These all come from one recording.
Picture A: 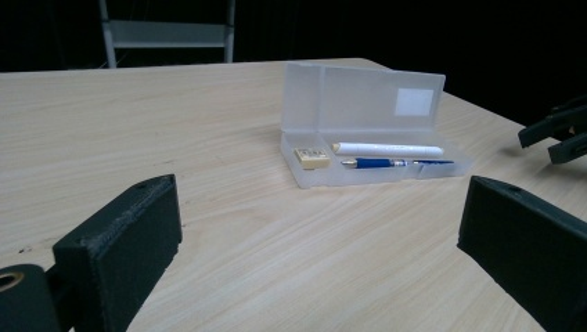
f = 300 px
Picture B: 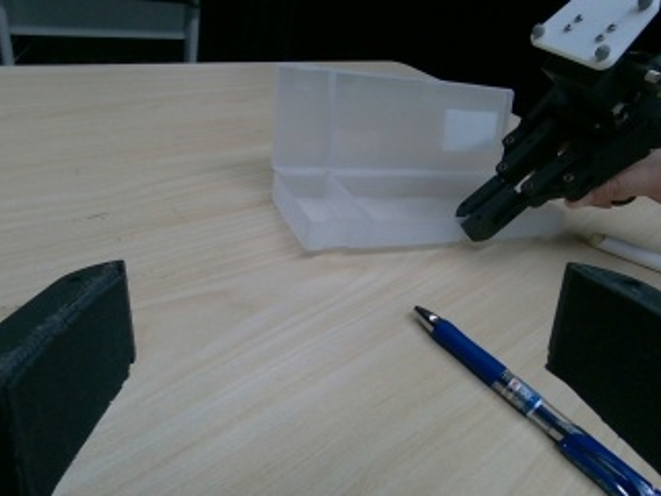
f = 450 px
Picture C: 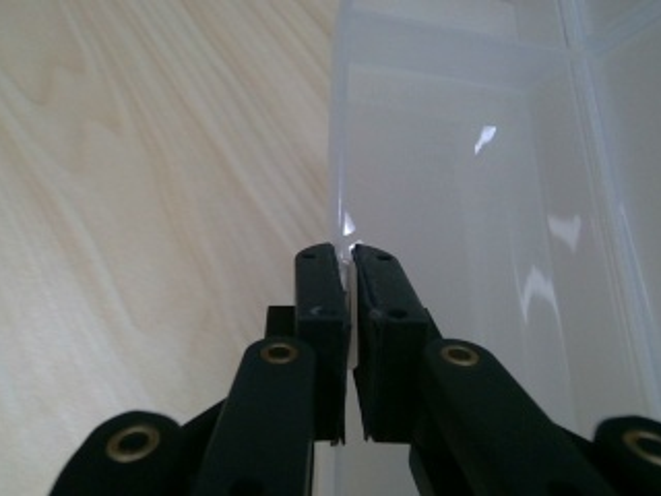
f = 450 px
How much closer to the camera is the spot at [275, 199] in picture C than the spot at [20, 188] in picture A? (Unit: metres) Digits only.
0.046
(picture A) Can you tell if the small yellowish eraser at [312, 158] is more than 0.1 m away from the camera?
Yes.
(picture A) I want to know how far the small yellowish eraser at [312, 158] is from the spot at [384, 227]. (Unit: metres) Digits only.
0.095
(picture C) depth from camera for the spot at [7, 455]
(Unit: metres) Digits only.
0.127
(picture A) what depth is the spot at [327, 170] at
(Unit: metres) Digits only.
0.286
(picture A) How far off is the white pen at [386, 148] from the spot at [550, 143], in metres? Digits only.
0.326
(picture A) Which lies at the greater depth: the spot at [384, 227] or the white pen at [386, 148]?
white pen at [386, 148]
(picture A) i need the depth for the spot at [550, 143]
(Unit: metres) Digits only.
0.474
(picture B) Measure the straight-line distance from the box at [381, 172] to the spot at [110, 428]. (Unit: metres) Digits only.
0.254
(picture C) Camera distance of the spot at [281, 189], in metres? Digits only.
0.182
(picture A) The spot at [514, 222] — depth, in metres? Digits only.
0.079
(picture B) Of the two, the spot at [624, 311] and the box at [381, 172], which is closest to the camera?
spot at [624, 311]
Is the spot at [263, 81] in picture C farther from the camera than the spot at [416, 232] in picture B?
No.
